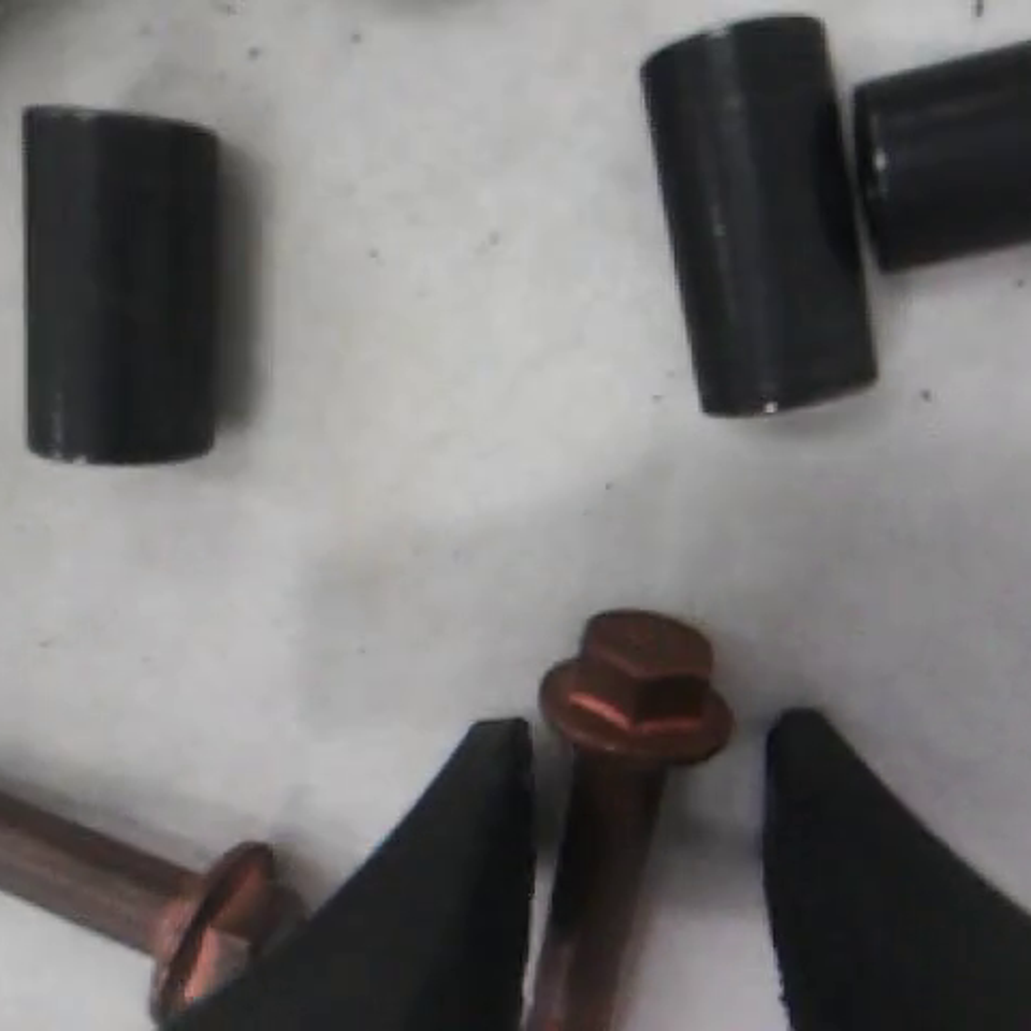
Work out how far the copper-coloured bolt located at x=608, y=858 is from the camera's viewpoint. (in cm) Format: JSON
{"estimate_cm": 11.0}
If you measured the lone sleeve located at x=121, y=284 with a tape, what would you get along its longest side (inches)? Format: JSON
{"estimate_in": 1.2}
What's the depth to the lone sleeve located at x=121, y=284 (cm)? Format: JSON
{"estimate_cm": 9.6}
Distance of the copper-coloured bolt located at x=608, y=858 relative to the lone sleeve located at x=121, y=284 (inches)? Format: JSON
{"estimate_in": 2.9}
